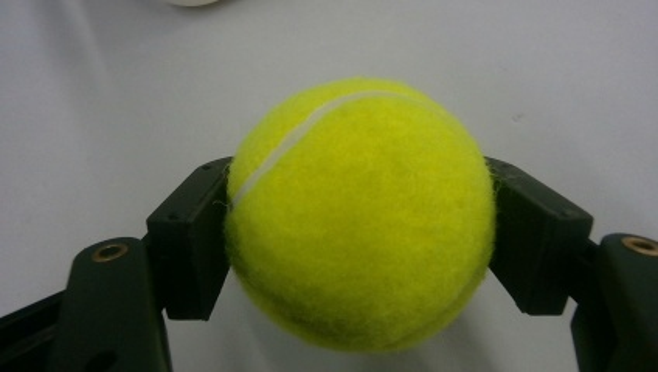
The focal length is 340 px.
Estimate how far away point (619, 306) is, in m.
0.056
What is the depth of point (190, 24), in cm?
17.2
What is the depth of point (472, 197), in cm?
7.7
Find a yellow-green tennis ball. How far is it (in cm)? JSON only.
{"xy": [359, 217], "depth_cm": 7.0}
